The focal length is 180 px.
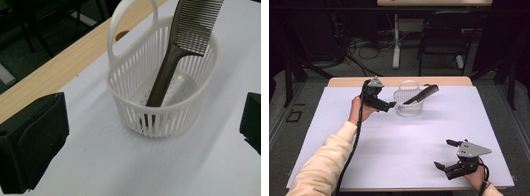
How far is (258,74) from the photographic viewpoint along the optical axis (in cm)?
27.7

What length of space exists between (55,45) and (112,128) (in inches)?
52.09

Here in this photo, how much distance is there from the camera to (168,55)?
0.202m

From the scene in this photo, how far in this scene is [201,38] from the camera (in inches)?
7.65

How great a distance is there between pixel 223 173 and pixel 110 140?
0.144 m

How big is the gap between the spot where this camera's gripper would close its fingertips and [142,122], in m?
0.088

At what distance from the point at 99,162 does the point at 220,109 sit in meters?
0.183

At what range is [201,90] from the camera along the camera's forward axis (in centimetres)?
15.9

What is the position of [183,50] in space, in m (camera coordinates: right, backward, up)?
(0.061, -0.199, 0.055)

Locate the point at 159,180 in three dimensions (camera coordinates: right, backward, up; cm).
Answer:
(3.4, -20.4, -9.6)

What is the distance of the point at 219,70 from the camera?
29.1cm

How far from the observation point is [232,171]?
0.201 meters

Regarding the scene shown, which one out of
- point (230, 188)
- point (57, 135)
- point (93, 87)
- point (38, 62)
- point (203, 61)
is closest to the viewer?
point (57, 135)

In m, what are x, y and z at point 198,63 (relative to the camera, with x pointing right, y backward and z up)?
(0.092, -0.233, 0.047)

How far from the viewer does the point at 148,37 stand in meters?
0.223

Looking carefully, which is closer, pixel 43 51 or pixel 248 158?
pixel 248 158

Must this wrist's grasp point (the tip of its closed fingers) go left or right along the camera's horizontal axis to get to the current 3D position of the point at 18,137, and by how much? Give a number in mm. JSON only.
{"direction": "left", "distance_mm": 55}

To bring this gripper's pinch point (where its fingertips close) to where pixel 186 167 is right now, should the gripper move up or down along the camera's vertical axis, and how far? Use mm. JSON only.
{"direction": "down", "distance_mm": 77}

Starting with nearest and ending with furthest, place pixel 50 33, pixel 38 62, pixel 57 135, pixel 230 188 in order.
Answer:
pixel 57 135 → pixel 230 188 → pixel 38 62 → pixel 50 33

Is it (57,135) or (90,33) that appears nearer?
(57,135)

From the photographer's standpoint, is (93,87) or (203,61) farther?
(93,87)

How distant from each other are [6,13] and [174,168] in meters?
2.038

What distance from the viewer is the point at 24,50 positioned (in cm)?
138.6

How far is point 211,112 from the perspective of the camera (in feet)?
0.813

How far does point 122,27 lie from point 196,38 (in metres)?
0.255

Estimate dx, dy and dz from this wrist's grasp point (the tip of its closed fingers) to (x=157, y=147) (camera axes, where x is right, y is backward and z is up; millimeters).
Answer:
(18, -115, -57)

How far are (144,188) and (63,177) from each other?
0.099 metres
